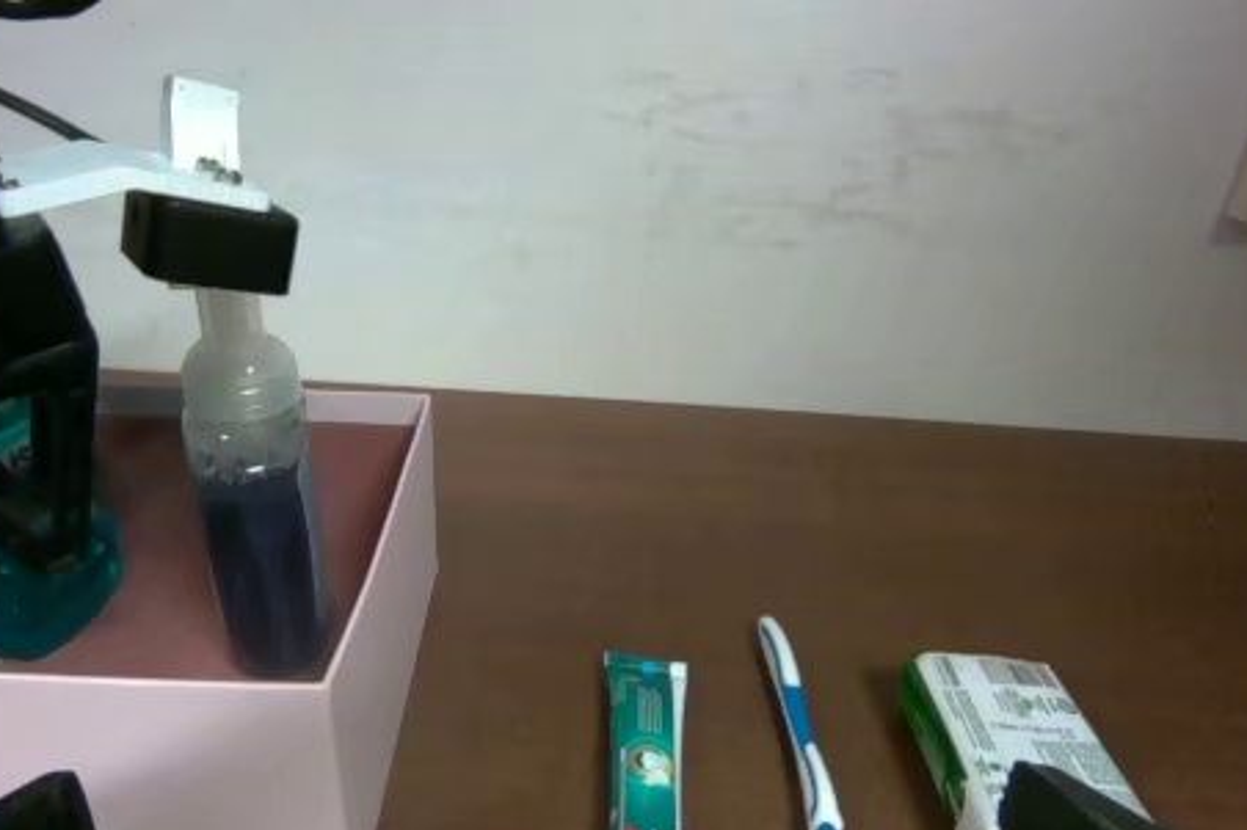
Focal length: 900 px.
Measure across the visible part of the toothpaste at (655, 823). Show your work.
Physical size ≈ 2.2 cm
Opposite edges: (611, 823), (680, 823)
Apparent size = 680 - 611 = 69 px
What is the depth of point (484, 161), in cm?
56.3
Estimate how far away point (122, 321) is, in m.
0.651
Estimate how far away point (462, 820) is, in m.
0.309
